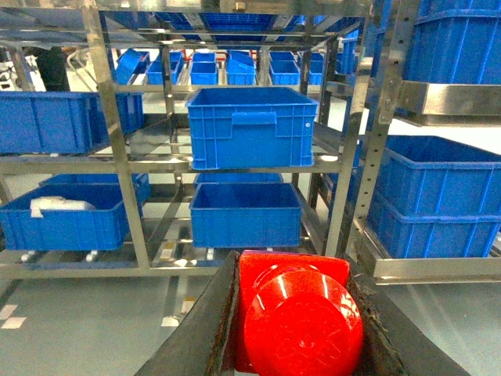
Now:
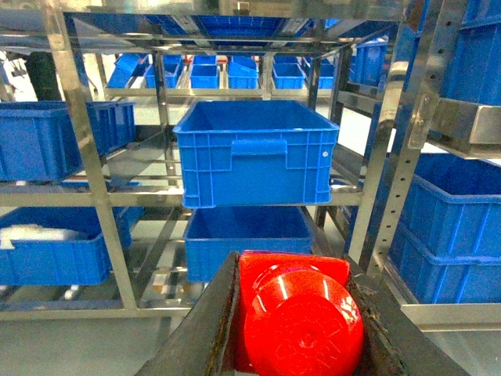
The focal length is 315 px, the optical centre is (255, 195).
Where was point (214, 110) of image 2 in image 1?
[217, 93]
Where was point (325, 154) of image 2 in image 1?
[307, 125]
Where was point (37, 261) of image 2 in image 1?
[62, 228]
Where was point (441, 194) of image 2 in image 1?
[406, 162]
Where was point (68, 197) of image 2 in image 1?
[94, 166]
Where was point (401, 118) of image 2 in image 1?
[373, 100]
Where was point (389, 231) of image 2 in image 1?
[366, 197]
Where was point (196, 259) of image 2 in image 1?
[200, 227]
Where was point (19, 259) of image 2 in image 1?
[47, 227]
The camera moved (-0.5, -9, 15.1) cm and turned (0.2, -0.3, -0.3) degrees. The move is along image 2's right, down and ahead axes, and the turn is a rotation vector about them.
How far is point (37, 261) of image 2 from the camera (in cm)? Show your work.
In image 1: (62, 228)
Lens distortion: small
Without the rotation = (62, 228) rotated by (-0.2, 0.3, 0.3) degrees = (64, 228)
Disparity in y = 228 − 261 = -33 px
Pixels from centre = 228 − 195 = 33 px
Depth = (focal length × move down − pixels from centre × move ahead) ÷ disparity = (315 × (-9) − 33 × 15.1) ÷ (-33) = (-2835 − 498.3) ÷ (-33) = -3333.3 ÷ (-33) = 101.0 cm
